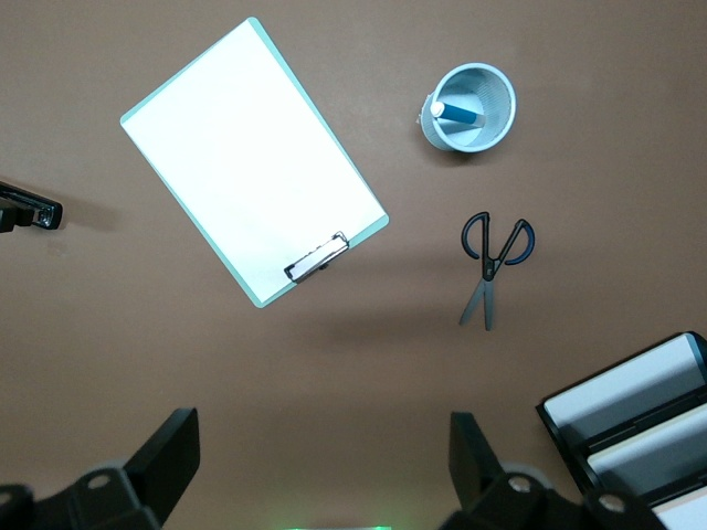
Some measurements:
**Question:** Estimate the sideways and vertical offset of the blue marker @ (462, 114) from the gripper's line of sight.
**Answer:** right: 5.2 inches, up: 7.6 inches

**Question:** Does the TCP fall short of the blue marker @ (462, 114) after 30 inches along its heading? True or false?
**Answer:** false

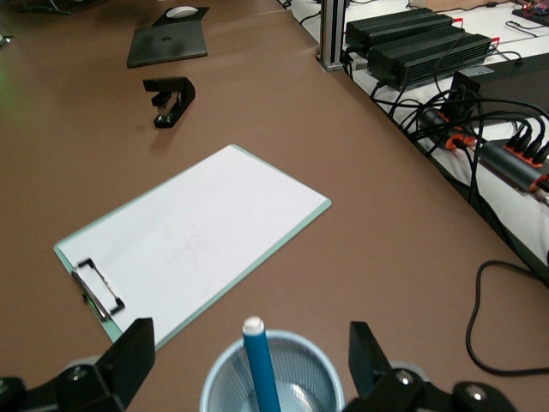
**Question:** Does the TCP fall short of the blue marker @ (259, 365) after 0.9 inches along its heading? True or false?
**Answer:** true

